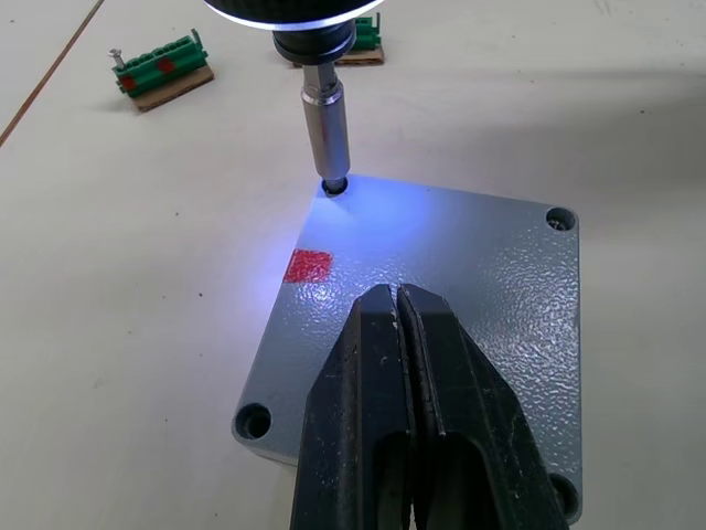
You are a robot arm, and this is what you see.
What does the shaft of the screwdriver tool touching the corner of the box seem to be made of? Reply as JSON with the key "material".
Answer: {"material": "metal"}
What is the direct line distance between the spot at (432, 199) and the lid seen at (463, 287)? No need to be exact.
Answer: About 0.03 metres.
How far is the spot at (417, 105) from me, looking through this camera? No need to be exact.
Answer: About 0.21 metres.
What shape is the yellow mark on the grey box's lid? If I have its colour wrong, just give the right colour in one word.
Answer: Red
How far off is the lid seen at (463, 287) from whoever took this picture? No need to be exact.
Answer: About 0.11 metres.
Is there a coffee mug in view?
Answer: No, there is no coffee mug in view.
Does the spot at (364, 183) fall at a range of less than 0.07 metres from the camera?
Answer: No.
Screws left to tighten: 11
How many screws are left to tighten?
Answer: There are 11 screws left to tighten.
